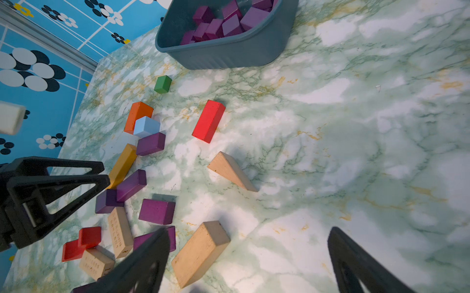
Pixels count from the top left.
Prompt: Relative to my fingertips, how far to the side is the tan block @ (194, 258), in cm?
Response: Approximately 5 cm left.

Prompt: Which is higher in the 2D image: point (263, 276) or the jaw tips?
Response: The jaw tips are higher in the 2D image.

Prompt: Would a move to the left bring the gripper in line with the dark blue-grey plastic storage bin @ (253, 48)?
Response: Nope

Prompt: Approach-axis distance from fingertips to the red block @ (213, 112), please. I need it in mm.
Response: That'd be 177 mm.

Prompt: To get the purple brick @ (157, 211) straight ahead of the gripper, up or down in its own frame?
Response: In gripper coordinates, the vertical direction toward the purple brick @ (157, 211) is down.

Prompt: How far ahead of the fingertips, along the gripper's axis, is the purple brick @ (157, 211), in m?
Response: 0.11 m ahead.

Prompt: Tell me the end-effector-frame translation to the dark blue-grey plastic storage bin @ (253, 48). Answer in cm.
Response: Go 1 cm right, 10 cm up and 18 cm forward.

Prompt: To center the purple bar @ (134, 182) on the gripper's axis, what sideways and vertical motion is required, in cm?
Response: To line the gripper up with the purple bar @ (134, 182) in its own frame, it should move 19 cm left and 9 cm down.

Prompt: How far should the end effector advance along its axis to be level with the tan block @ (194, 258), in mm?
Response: I'd say 40 mm.

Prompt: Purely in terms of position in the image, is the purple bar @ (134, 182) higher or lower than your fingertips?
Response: The purple bar @ (134, 182) is higher in the image.

